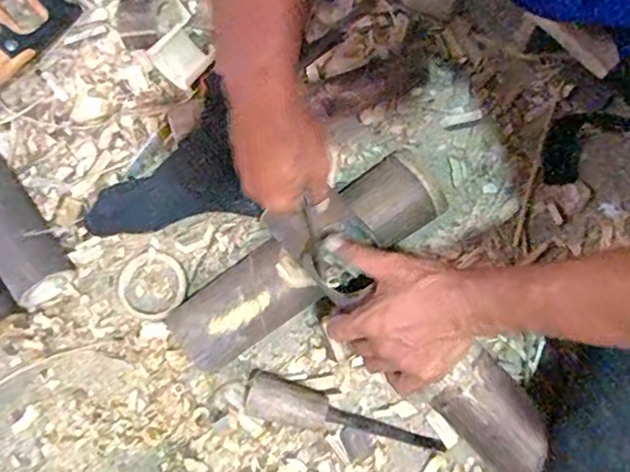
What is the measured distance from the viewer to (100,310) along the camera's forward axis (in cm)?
62.9

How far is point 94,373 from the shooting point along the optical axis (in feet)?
2.022

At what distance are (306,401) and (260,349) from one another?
0.076 m

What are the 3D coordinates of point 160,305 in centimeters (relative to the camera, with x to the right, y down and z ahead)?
(-16.8, 7.6, 62.1)

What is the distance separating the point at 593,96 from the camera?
2.060 ft

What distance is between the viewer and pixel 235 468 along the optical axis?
591mm

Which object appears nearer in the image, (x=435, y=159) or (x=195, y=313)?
(x=195, y=313)

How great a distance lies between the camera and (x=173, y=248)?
2.081 ft

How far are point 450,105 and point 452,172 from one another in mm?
79

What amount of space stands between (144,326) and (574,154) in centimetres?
50.3

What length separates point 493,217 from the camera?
62.8cm

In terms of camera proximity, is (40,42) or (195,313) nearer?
(195,313)

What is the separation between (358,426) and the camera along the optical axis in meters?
0.587

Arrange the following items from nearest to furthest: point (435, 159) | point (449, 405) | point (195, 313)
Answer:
point (449, 405), point (195, 313), point (435, 159)

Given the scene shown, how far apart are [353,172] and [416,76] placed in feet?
0.433

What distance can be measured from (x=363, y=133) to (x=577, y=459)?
383mm

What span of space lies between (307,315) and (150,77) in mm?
331

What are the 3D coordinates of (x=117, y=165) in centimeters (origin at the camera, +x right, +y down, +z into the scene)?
(-22.7, -8.1, 65.9)

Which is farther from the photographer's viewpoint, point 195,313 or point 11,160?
point 11,160

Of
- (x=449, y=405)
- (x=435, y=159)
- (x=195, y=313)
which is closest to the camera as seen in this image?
(x=449, y=405)

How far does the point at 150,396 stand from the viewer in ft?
1.979

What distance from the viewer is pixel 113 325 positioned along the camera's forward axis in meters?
0.623

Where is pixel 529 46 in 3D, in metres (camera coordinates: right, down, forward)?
(0.243, -0.216, 0.651)
